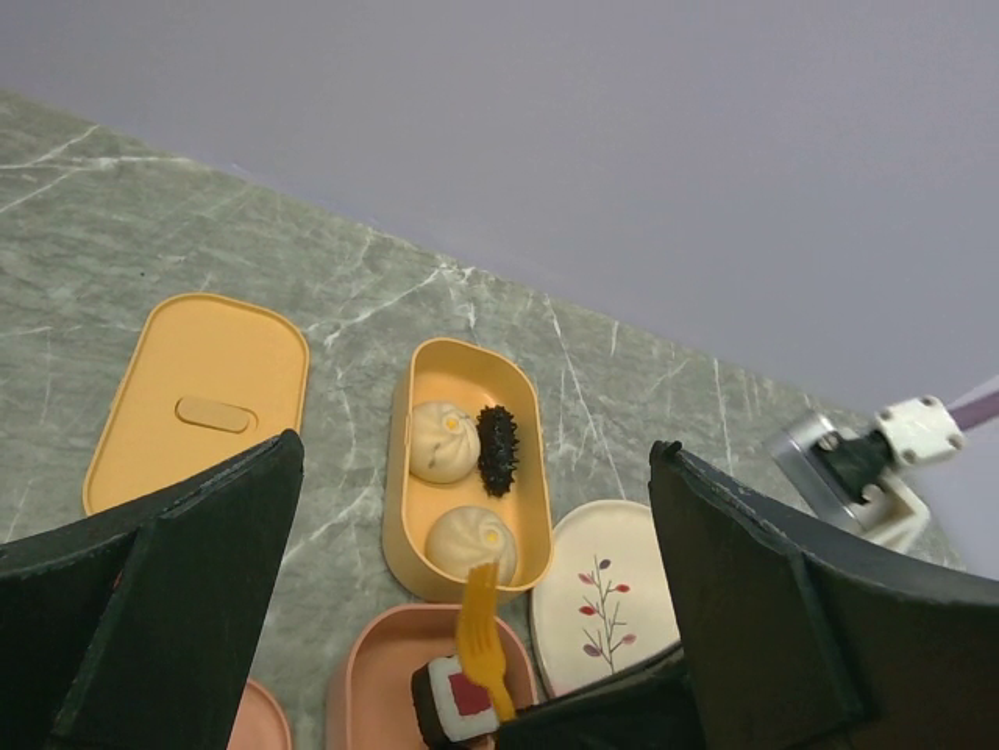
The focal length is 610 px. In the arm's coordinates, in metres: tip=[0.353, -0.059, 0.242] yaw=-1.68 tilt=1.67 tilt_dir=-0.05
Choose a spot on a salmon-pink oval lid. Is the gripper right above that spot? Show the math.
Salmon-pink oval lid: pixel (261, 725)
Spot straight below the gripper: (262, 709)
Offset right in the picture: about 0.002 m
Offset up in the picture: about -0.006 m
Picture right, in the arm's axes = (cos(yaw), sin(yaw)) = (cos(-1.68), sin(-1.68)) = (-0.109, -0.994)
Picture up, in the arm's axes = (-sin(yaw), cos(yaw)) = (0.994, -0.109)
Move = offset right * picture right + offset up * picture up = 0.002 * (-0.109, -0.994) + (-0.006) * (0.994, -0.109) = (-0.006, -0.001) m
New position = tip + move = (0.353, -0.059) + (-0.006, -0.001) = (0.347, -0.060) m
Length of the move = sqrt((-0.006)^2 + (-0.001)^2) = 0.006 m
Lined up (within 0.02 m)? 0.006 < 0.02, so yes
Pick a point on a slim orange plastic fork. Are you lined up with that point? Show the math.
Slim orange plastic fork: pixel (479, 652)
Spot straight below the gripper: (262, 709)
Offset right in the picture: about 0.063 m
Offset up in the picture: about 0.005 m
Picture right, in the arm's axes = (cos(yaw), sin(yaw)) = (cos(-1.68), sin(-1.68)) = (-0.109, -0.994)
Picture up, in the arm's axes = (-sin(yaw), cos(yaw)) = (0.994, -0.109)
Move = offset right * picture right + offset up * picture up = 0.063 * (-0.109, -0.994) + 0.005 * (0.994, -0.109) = (-0.002, -0.063) m
New position = tip + move = (0.353, -0.059) + (-0.002, -0.063) = (0.351, -0.122) m
Length of the move = sqrt((-0.002)^2 + (-0.063)^2) = 0.063 m
Lined up (within 0.02 m)? 0.063 >= 0.02, so no
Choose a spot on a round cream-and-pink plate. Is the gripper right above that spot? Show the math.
Round cream-and-pink plate: pixel (601, 605)
Spot straight below the gripper: (262, 709)
Offset right in the picture: about 0.204 m
Offset up in the picture: about 0.101 m
Picture right, in the arm's axes = (cos(yaw), sin(yaw)) = (cos(-1.68), sin(-1.68)) = (-0.109, -0.994)
Picture up, in the arm's axes = (-sin(yaw), cos(yaw)) = (0.994, -0.109)
Move = offset right * picture right + offset up * picture up = 0.204 * (-0.109, -0.994) + 0.101 * (0.994, -0.109) = (0.078, -0.214) m
New position = tip + move = (0.353, -0.059) + (0.078, -0.214) = (0.431, -0.273) m
Length of the move = sqrt(0.078^2 + (-0.214)^2) = 0.228 m
Lined up (within 0.02 m)? 0.228 >= 0.02, so no
